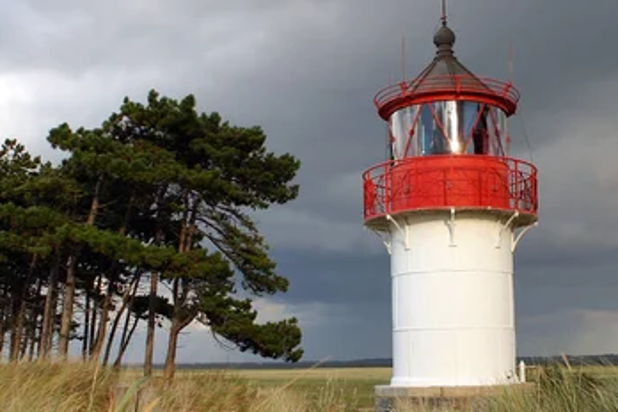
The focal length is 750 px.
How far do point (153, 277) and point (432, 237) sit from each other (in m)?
14.0

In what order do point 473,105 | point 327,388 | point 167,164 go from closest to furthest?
point 327,388
point 473,105
point 167,164

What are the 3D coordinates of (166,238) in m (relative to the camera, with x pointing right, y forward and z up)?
(-5.80, 31.47, -1.38)

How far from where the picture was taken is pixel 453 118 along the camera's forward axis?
15763mm

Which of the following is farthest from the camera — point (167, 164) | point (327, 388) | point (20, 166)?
point (20, 166)

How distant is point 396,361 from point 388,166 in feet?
14.3

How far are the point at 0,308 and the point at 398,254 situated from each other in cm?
2700

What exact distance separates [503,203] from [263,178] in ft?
47.1

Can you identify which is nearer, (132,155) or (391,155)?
(391,155)

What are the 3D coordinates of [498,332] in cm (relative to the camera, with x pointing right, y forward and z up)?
(412, 1595, -276)

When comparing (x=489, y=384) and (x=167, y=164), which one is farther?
(x=167, y=164)

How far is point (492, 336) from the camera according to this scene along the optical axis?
15848 mm

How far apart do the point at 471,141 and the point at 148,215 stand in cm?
1834

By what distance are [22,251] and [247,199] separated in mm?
9230

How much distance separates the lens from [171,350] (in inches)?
1086

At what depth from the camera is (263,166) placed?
2920 centimetres

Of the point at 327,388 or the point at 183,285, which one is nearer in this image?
the point at 327,388

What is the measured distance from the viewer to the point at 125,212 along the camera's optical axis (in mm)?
30824

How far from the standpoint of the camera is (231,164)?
28.8 meters

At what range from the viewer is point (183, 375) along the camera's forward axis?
574 inches

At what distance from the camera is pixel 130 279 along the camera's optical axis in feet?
103

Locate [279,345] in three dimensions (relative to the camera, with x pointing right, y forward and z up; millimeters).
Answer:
(-1016, 26426, -4917)

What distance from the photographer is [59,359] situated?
14111mm
